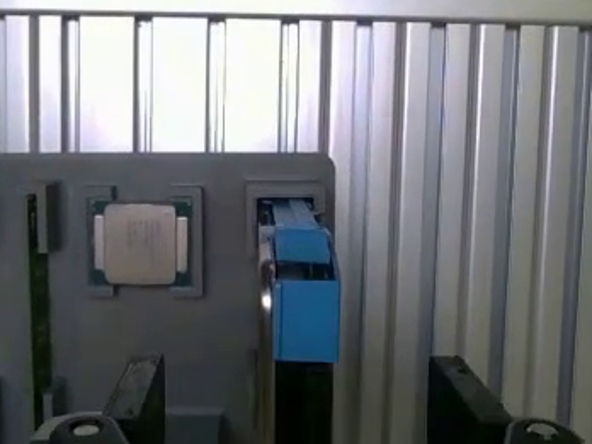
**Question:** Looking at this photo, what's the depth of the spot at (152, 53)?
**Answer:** 35 cm

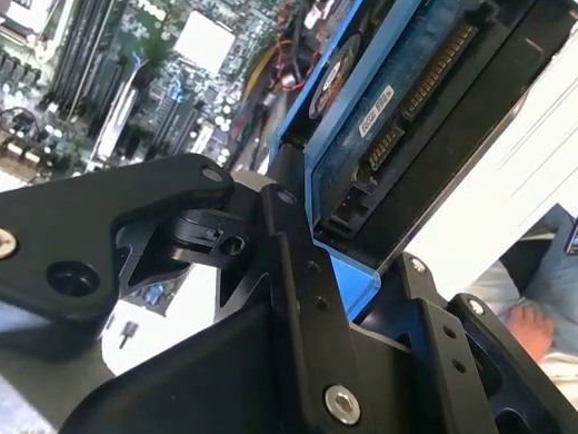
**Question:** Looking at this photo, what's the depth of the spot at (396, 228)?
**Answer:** 12 cm

